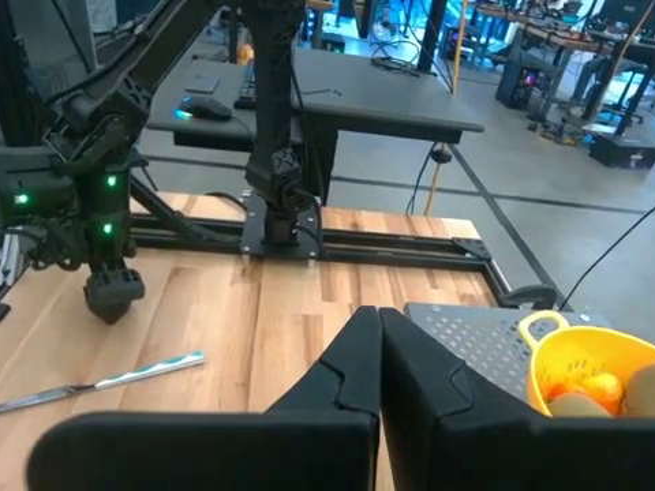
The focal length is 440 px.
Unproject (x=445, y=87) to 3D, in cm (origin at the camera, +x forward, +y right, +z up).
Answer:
(128.4, 34.6, 46.1)

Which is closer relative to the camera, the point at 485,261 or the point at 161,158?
the point at 485,261

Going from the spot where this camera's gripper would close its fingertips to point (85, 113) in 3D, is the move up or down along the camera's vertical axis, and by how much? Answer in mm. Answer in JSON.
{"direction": "up", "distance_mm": 151}

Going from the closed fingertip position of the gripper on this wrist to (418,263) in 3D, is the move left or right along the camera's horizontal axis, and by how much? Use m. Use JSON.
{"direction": "right", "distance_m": 0.147}

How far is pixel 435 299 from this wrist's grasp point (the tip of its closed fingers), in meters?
0.63

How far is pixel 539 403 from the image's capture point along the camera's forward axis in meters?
0.29

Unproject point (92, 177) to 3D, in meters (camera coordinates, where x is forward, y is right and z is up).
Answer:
(0.479, -0.251, 0.072)

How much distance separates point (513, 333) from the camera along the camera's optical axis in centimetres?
43.8

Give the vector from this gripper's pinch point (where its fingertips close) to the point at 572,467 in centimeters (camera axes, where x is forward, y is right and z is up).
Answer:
(-7.5, 0.5, 0.2)

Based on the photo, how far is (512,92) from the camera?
16.270 feet

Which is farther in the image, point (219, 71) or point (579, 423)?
point (219, 71)

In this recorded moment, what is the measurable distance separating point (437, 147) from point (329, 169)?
0.40m

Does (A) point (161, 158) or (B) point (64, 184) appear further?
(A) point (161, 158)

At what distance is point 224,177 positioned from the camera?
2.86 meters

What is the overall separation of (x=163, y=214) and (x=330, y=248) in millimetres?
277

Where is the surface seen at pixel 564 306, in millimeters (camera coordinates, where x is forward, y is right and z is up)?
(2096, 1147, -294)

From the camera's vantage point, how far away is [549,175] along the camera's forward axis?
3.57 m

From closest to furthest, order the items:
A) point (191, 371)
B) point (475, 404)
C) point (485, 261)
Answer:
point (475, 404) < point (191, 371) < point (485, 261)

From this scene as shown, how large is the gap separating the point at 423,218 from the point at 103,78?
0.65 metres

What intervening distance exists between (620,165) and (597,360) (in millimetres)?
4386

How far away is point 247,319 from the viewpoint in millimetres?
624

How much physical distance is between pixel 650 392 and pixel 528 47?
5551 millimetres

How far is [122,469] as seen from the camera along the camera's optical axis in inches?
1.37

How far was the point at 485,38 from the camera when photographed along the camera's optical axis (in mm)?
5645

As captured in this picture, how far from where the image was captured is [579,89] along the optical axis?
4.46 meters

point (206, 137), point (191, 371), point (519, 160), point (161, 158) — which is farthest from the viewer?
point (519, 160)
